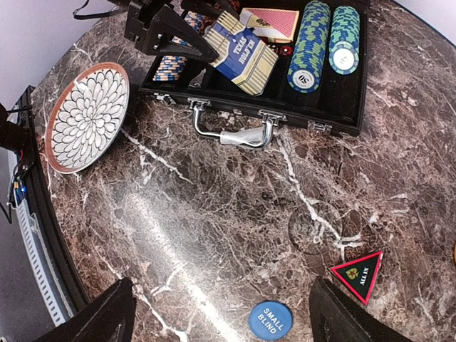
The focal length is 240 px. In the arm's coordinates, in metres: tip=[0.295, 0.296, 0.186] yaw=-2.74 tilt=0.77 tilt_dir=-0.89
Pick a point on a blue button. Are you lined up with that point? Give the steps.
Blue button: pixel (269, 318)
Where the gripper would land if it went straight down: (263, 261)
Gap right in the image ≈ 0.008 m
Gap up in the image ≈ -0.066 m
Image right, in the arm's axes = (cos(yaw), sin(yaw)) = (cos(-2.74), sin(-2.74)) = (-0.920, -0.391)
Image up, in the arm's axes = (-sin(yaw), cos(yaw)) = (0.391, -0.920)
Move = gap right * image right + gap up * image up = 0.008 * (-0.920, -0.391) + (-0.066) * (0.391, -0.920) = (-0.033, 0.058) m
New position = tip + move = (0.295, 0.296) + (-0.033, 0.058) = (0.262, 0.354) m
Distance to move = sqrt((-0.033)^2 + 0.058^2) = 0.067 m
Lined up (within 0.02 m)? 0.067 >= 0.02, so no
